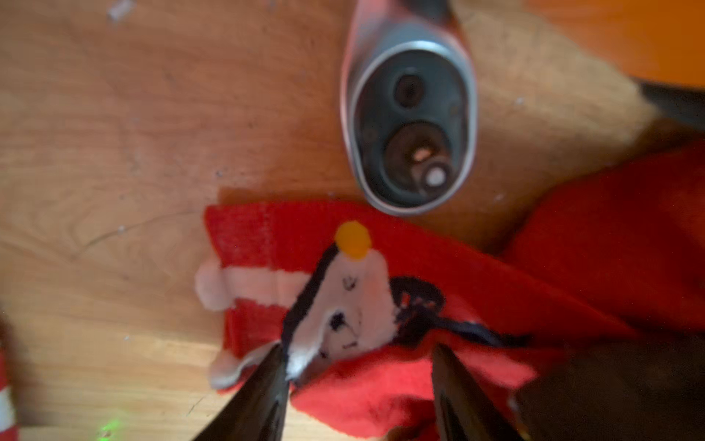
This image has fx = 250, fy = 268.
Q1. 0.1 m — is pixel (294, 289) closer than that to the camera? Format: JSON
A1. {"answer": true}

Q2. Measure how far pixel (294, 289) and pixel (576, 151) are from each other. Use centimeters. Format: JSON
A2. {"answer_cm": 8.7}

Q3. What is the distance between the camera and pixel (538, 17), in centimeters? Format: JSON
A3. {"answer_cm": 5.1}

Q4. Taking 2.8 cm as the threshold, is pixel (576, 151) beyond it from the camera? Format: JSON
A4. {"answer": true}

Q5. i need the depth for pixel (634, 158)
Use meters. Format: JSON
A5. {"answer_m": 0.069}

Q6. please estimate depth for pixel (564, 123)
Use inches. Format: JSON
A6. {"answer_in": 2.5}

